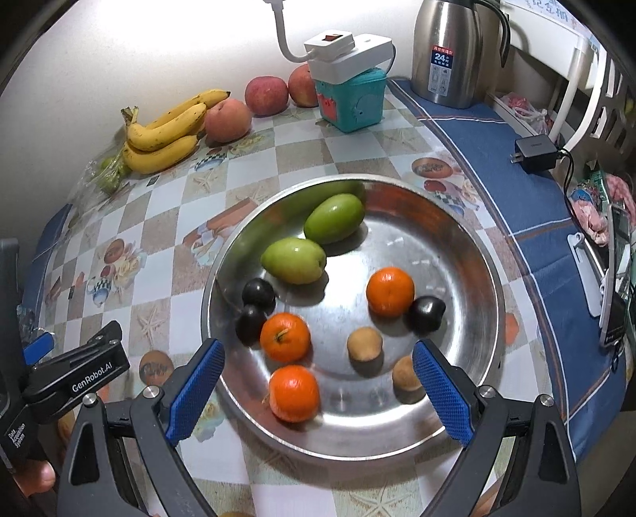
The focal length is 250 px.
camera to point (127, 397) distance pls
(in cm) Roughly is fine.
18
The round metal tray at (456, 247) and point (127, 397): distance, in cm? Roughly is fine.
36
Guess how far the checkered tabletop at (167, 222) is from the lens. (in cm) Roughly is fine.
27
Would you say point (157, 294) or the round metal tray at (456, 247) is farther from the camera?
point (157, 294)
